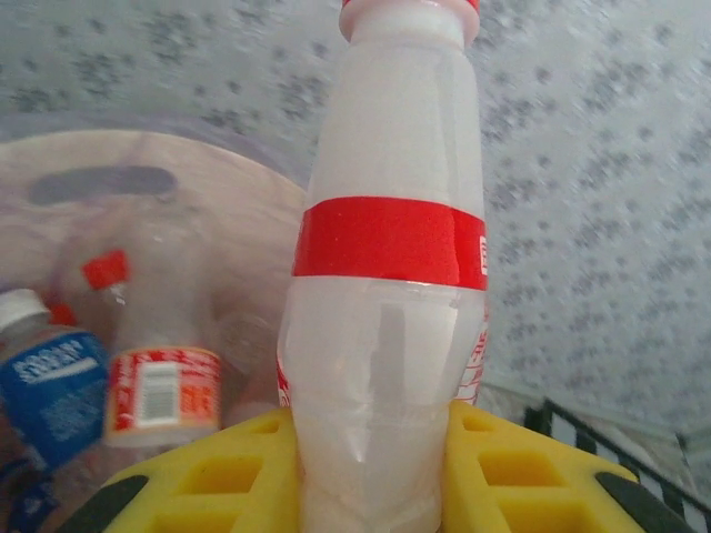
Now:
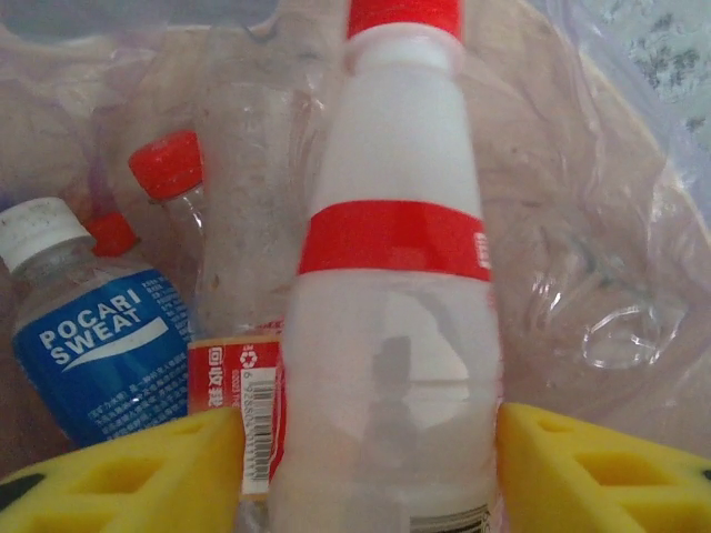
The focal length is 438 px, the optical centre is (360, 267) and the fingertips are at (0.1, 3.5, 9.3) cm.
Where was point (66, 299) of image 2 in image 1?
[32, 344]
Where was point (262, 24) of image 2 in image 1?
[167, 195]
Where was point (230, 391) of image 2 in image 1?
[132, 376]
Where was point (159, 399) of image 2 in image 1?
[85, 403]
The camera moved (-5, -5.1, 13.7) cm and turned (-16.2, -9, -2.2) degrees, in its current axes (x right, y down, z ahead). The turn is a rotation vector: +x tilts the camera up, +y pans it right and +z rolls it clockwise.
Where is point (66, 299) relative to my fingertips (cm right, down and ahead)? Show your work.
Match in image 1: (32, 344)
Lens distortion: small
Without the rotation = (32, 344) rotated by (16.2, 9, 2.2) degrees = (130, 207)
Disparity in y = 207 - 299 = -92 px
Pixels from centre = 207 - 267 = -60 px
Depth = (focal length · move down - pixels from centre · move ahead) / disparity = (438 · (-5.1) - (-60) · 13.7) / (-92) = (-2233.8 - (-822)) / (-92) = -1411.8 / (-92) = 15.3 cm
Right of the camera ≈ -10.5 cm
Down from the camera ≈ 1.1 cm
Offset = (right, down, depth) - fingertips = (-10.5, 1.1, 15.3) - (0.1, 3.5, 9.3) = (-10.6, -2.4, 6.0) cm
Between the fingers? no
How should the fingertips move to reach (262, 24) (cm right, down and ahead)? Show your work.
Match in image 1: (167, 195)
Lens distortion: small
Without the rotation = (167, 195) rotated by (16.2, 9, 2.2) degrees = (237, 59)
Disparity in y = 59 - 24 = 35 px
Pixels from centre = 59 - 267 = -208 px
Depth = (focal length · move down - pixels from centre · move ahead) / disparity = (438 · (-5.1) - (-208) · 13.7) / 35 = (-2233.8 - (-2849.6)) / 35 = 615.8 / 35 = 17.6 cm
Right of the camera = (x - centre x) · depth / focal length = (262 - 360) · 17.6 / 438 = -3.9 cm
Down from the camera = (y - centre y) · depth / focal length = (24 - 267) · 17.6 / 438 = -9.8 cm
Offset = (right, down, depth) - fingertips = (-3.9, -9.8, 17.6) - (0.1, 3.5, 9.3) = (-4.0, -13.3, 8.3) cm
Between the fingers? no
